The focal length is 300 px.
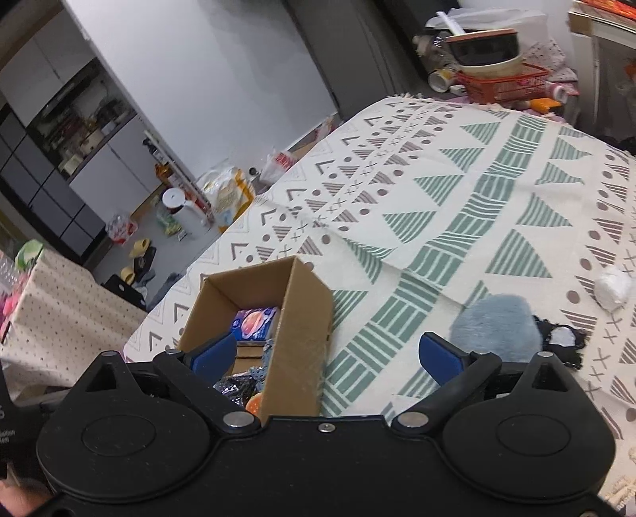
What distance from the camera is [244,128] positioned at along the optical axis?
132.7 centimetres

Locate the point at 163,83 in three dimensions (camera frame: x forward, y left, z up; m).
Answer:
(0.988, 0.719, 0.783)

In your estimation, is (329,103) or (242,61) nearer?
(242,61)

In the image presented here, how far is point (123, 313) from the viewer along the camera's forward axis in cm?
73.3

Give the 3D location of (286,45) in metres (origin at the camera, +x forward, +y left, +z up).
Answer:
(1.239, 0.210, 1.124)

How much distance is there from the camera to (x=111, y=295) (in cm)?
75.2

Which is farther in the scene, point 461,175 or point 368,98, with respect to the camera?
point 368,98

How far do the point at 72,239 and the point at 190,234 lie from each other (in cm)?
192.2

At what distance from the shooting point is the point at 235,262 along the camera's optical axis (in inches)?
19.89

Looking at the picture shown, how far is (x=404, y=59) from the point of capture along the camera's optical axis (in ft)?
2.057

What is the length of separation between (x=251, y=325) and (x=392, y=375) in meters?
0.189

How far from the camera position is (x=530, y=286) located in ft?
0.833

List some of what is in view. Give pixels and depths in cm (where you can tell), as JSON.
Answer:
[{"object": "white fluffy ball", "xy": [612, 288]}, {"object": "blue tissue pack", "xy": [254, 324], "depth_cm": 36.2}, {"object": "open cardboard box", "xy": [306, 314], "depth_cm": 29.0}]

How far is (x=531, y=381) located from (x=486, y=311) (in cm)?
14.3

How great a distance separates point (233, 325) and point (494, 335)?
0.316 metres

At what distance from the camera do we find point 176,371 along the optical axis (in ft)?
0.242

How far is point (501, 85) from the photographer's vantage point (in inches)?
16.69

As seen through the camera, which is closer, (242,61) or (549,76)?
(549,76)
